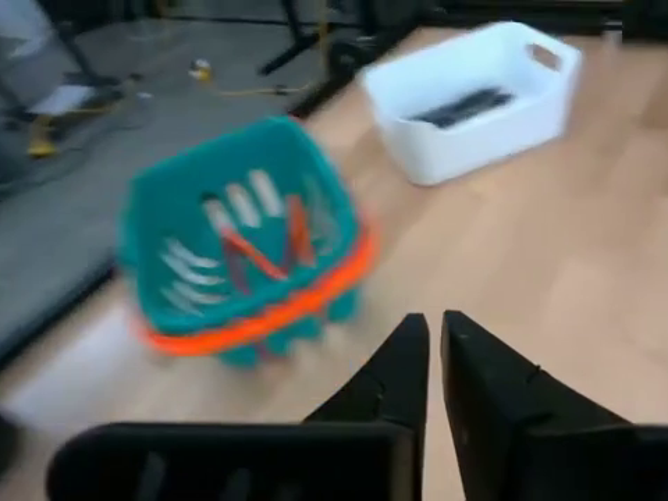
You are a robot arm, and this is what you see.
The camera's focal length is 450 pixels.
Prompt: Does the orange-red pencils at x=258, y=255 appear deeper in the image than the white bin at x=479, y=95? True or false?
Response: false

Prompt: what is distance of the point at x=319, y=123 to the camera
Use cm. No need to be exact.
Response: 60 cm

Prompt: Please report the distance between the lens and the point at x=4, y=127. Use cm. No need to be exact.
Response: 323 cm

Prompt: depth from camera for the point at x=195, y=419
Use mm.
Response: 354 mm

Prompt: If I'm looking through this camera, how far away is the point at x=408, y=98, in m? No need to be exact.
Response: 0.52 m

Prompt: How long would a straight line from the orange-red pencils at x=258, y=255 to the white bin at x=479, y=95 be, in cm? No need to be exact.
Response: 33 cm

